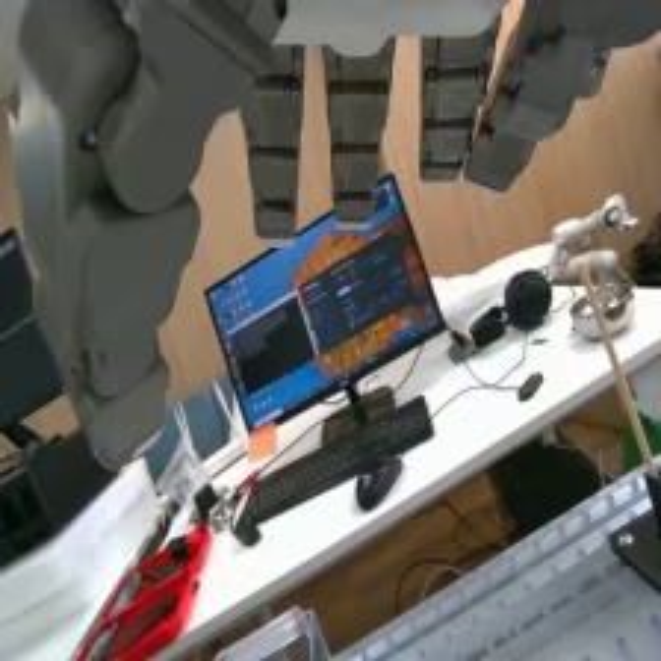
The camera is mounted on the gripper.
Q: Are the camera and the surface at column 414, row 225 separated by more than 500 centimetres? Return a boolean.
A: False
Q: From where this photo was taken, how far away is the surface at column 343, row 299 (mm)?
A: The camera is 1012 millimetres from the surface at column 343, row 299.
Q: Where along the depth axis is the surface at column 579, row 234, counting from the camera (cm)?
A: Roughly 247.0 centimetres.
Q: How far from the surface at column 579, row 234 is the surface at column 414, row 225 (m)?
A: They're about 1.014 metres apart.
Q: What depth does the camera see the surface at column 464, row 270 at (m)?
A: The camera is 2.559 metres from the surface at column 464, row 270.
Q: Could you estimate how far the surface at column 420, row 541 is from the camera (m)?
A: Its depth is about 1.817 metres.
